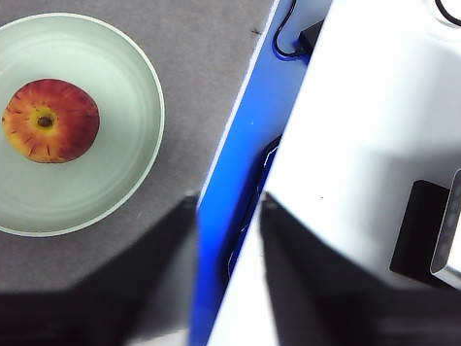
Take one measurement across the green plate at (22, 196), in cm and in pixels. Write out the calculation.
Actual span ≈ 19.8 cm
Endpoints: (48, 14), (48, 235)
Apparent span = 235 - 14 = 221 px
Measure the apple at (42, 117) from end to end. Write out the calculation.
Actual span ≈ 7.6 cm
Endpoints: (10, 101), (92, 142)
Apparent span = sqrt((92 - 10)^2 + (142 - 101)^2) = 92 px
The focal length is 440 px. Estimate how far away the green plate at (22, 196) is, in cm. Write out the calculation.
Depth = focal length * actual span / apparent span = 440 * 19.8 / 221 = 39.4 cm
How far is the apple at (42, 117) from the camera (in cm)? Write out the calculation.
Depth = focal length * actual span / apparent span = 440 * 7.6 / 92 = 36.3 cm
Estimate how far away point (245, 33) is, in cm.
43.9
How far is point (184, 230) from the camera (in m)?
0.104
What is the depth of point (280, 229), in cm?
10.3
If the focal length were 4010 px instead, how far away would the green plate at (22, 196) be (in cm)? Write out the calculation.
Depth = focal length * actual span / apparent span = 4010 * 19.8 / 221 = 359.3 cm
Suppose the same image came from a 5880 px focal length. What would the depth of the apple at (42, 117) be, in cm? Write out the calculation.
Depth = focal length * actual span / apparent span = 5880 * 7.6 / 92 = 485.7 cm
